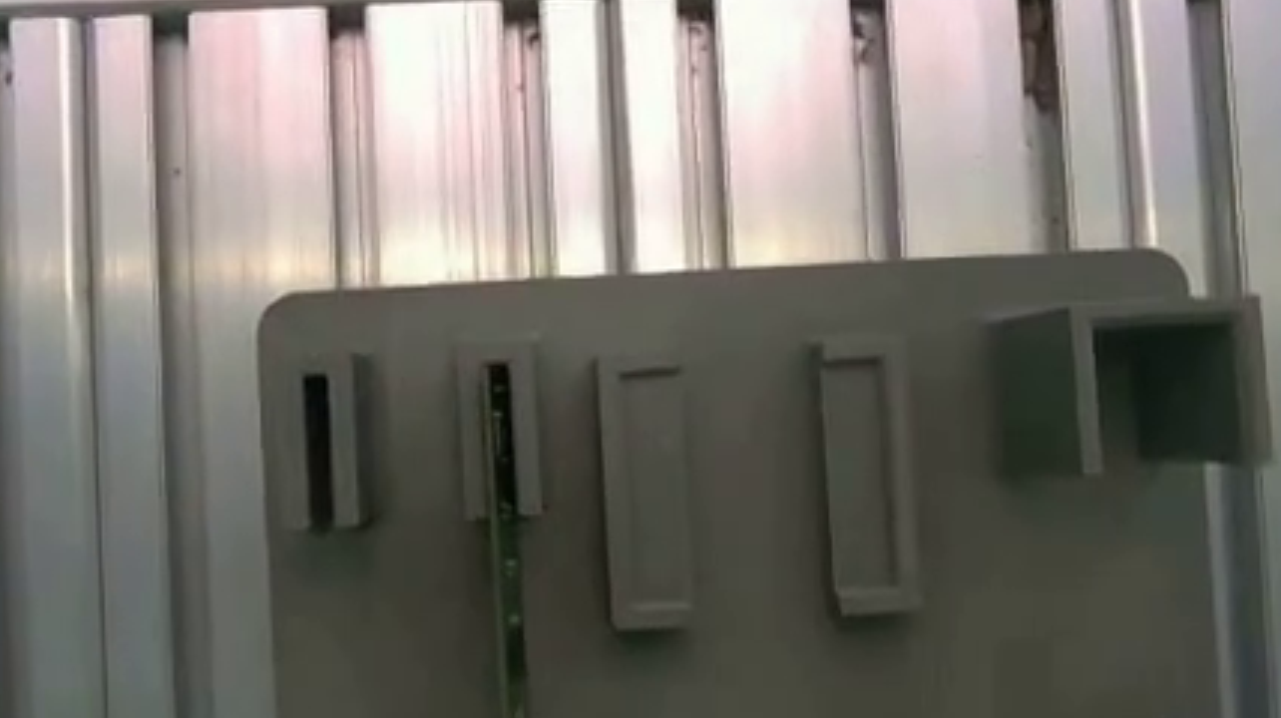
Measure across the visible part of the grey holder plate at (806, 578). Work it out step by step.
Real size ≈ 20.4 cm
Opposite edges: (281, 693), (1213, 642)
Size in pixels = √((1213 - 281)² + (693 - 642)²) = 933 px
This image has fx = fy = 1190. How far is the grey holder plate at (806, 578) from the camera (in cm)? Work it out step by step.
Depth = focal length × real size / size in pixels = 1190 × 20.4 / 933 = 26.0 cm
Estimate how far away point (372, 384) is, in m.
0.256
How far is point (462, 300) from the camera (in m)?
0.258
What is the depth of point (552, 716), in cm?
25.5
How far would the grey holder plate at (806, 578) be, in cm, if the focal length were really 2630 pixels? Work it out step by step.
Depth = focal length × real size / size in pixels = 2630 × 20.4 / 933 = 57.5 cm
